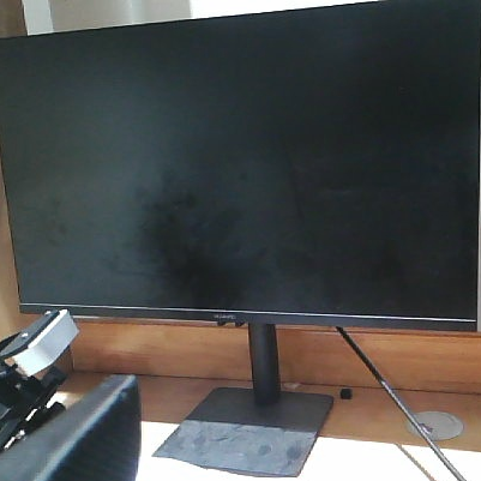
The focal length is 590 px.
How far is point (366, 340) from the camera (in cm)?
82.5
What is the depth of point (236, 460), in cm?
66.6
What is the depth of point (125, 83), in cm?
63.4
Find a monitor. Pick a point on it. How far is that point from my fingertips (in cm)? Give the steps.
Where the fingertips would meet: pixel (325, 413), depth ≈ 12.0 cm
Monitor: pixel (241, 168), depth ≈ 62.3 cm
Forward = object depth − fingertip depth = 62.3 − 12.0 = 50.3 cm
Right of the fingertips ≈ -8.8 cm
Down from the fingertips ≈ -13.4 cm
Straight-line distance = √(forward² + right² + down²) = √(50.3² + (-8.8)² + (-13.4)²) = 52.8 cm
